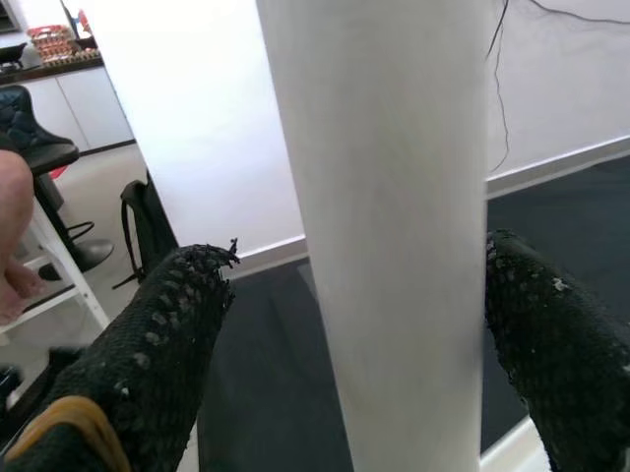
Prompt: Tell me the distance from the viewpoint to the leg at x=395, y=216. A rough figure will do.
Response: About 7 centimetres.

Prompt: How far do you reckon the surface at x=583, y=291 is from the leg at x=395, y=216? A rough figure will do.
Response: About 4 centimetres.

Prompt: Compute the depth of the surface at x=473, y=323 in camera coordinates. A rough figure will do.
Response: About 8 centimetres.

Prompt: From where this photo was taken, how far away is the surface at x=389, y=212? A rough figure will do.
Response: About 7 centimetres.

